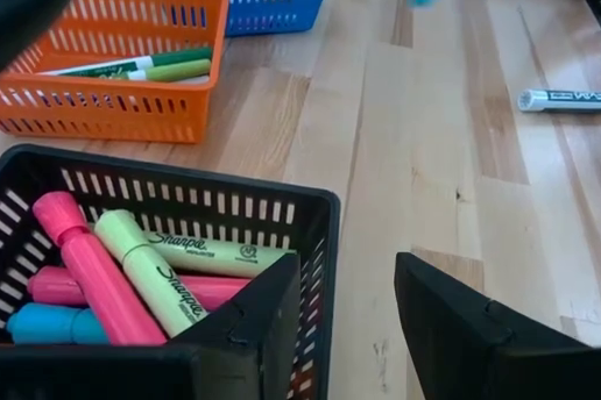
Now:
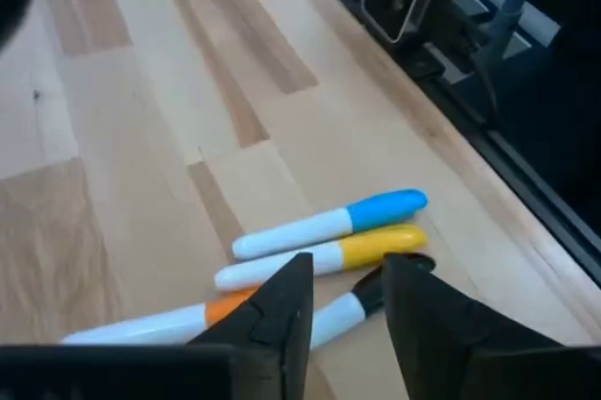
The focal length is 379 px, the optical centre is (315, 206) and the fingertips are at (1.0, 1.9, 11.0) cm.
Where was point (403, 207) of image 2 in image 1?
out of view
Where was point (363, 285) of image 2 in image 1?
out of view
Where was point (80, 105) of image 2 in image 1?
[487, 219]
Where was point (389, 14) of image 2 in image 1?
out of view
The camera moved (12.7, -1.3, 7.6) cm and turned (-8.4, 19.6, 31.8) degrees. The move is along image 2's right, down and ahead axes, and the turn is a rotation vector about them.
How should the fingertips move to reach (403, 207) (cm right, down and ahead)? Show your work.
Same point in image 1: out of view, so can't triangulate
Estimated depth ≈ 16.8 cm
Right of the camera = (x − centre x) × depth / focal length = (403 − 315) × 16.8 / 379 = 3.9 cm
Down from the camera = (y − centre y) × depth / focal length = (207 − 206) × 16.8 / 379 = 0.0 cm
Offset = (right, down, depth) − fingertips = (3.9, 0.0, 16.8) − (1.0, 1.9, 11.0) = (2.9, -1.9, 5.8) cm
Would closing now pinch that exact spot? no
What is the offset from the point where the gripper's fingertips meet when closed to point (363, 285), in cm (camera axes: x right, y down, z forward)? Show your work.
Same point in image 1: out of view, so can't triangulate
Estimated depth ≈ 14.9 cm
Right of the camera = (x − centre x) × depth / focal length = (363 − 315) × 14.9 / 379 = 1.9 cm
Down from the camera = (y − centre y) × depth / focal length = (285 − 206) × 14.9 / 379 = 3.1 cm
Offset = (right, down, depth) − fingertips = (1.9, 3.1, 14.9) − (1.0, 1.9, 11.0) = (0.9, 1.2, 3.9) cm
Would closing now pinch that exact spot? no
